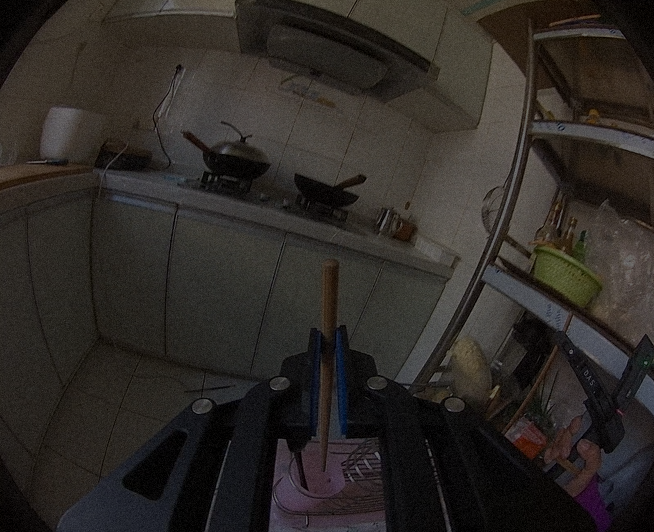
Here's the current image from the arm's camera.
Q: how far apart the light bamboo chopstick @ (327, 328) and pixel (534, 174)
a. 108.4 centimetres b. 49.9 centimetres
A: a
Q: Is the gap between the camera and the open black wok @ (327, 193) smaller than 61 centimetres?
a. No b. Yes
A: a
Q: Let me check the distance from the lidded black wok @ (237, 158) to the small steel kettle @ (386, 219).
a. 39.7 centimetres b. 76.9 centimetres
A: b
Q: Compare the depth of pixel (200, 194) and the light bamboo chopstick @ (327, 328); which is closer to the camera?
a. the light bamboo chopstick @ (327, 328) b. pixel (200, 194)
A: a
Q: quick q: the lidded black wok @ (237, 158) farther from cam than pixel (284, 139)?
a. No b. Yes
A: a
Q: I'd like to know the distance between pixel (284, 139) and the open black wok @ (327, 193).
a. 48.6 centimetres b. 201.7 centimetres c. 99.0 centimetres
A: a
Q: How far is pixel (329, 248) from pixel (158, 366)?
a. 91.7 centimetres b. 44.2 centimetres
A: a
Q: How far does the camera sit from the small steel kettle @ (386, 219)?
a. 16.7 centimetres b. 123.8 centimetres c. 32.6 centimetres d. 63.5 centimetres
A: b
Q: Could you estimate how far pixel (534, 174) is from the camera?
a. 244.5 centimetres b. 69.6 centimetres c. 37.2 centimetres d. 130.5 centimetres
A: b
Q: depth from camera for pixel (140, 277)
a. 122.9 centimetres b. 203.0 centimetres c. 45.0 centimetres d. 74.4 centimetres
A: d
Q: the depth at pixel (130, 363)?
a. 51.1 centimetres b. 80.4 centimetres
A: b
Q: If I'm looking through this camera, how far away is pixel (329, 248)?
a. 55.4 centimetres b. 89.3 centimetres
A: b
